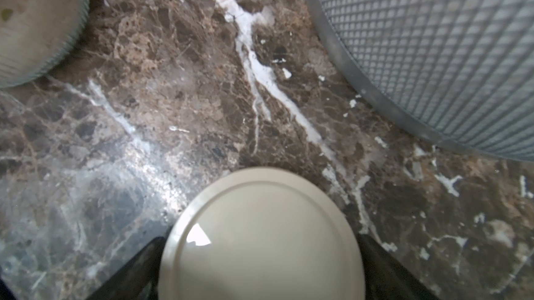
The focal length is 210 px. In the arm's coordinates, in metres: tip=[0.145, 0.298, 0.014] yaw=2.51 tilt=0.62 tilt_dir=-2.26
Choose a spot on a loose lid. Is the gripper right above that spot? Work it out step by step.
Loose lid: at (261, 227)
Where the gripper would land: (263, 247)
Error right in the picture ≈ -0.001 m
Error up in the picture ≈ 0.012 m
Picture right, in the arm's axes = (cos(yaw), sin(yaw)) = (cos(2.51), sin(2.51)) = (-0.807, 0.590)
Picture up, in the arm's axes = (-sin(yaw), cos(yaw)) = (-0.590, -0.807)
Move = error right × picture right + error up × picture up = -0.001 × (-0.807, 0.590) + 0.012 × (-0.590, -0.807) = (-0.006, -0.010) m
Goal = tip + move = (0.145, 0.298) + (-0.006, -0.010) = (0.139, 0.288) m
Distance to move = √((-0.006)² + (-0.010)²) = 0.012 m
Lined up (within 0.02 m)? 0.012 < 0.02, so yes
